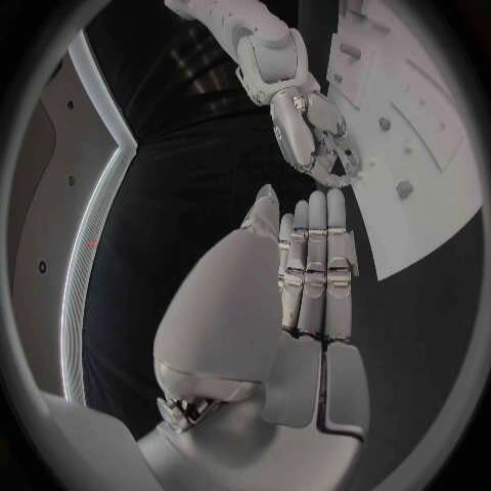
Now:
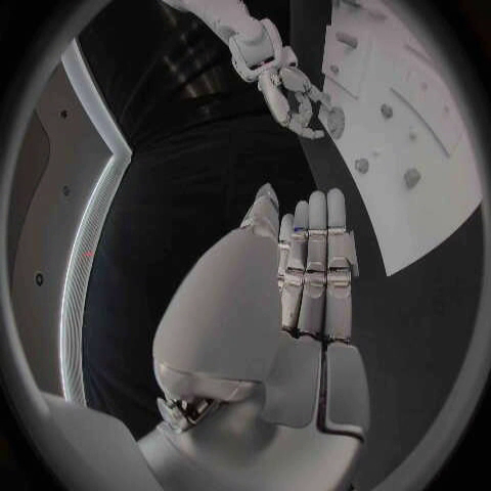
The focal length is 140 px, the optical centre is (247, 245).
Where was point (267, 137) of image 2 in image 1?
[272, 137]
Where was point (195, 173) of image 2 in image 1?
[200, 169]
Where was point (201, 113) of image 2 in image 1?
[207, 109]
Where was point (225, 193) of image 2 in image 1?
[228, 191]
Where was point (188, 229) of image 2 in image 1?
[191, 224]
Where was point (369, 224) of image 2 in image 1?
[363, 230]
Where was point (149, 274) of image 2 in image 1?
[152, 266]
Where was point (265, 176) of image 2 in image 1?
[266, 176]
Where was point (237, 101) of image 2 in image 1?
[244, 100]
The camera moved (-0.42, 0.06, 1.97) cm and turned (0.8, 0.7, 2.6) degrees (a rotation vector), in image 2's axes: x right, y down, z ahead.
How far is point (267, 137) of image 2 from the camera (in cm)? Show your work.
Same point in image 1: (272, 137)
Lens distortion: too large to triangulate
Depth ≈ 107.0 cm
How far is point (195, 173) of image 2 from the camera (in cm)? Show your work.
Same point in image 1: (200, 169)
Lens distortion: too large to triangulate
Depth ≈ 98.4 cm
